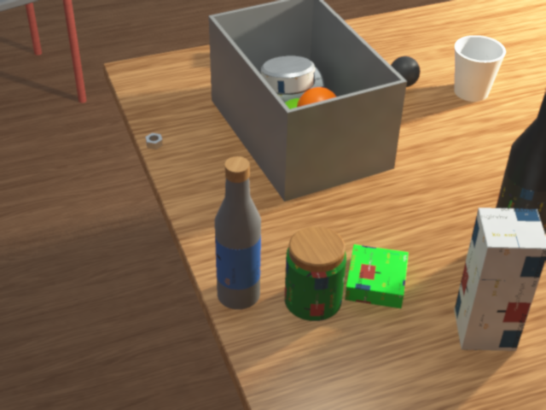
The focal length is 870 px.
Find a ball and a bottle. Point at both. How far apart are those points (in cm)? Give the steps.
Ball: pixel (407, 69), depth ≈ 155.3 cm
Bottle: pixel (238, 240), depth ≈ 109.5 cm
Gap in the image plane ≈ 40.5 cm
Depth gap = 155.3 - 109.5 = 45.8 cm
Distance = √(gap in the image plane² + depth gap²) = √(40.5² + 45.8²) = 61.1 cm
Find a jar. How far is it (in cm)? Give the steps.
Location: (315, 273)
Edges: (313, 320), (317, 227)
Span in the image = √((317 - 313)² + (320 - 227)²) = 93 px
Physical span ≈ 12.6 cm
Distance from the camera = focal length × physical span / span in the image = 870 × 12.6 / 93 = 117.9 cm
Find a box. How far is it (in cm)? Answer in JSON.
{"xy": [376, 276], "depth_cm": 119.6}
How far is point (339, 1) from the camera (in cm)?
366.4
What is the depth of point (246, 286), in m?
1.156
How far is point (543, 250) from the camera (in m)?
1.014
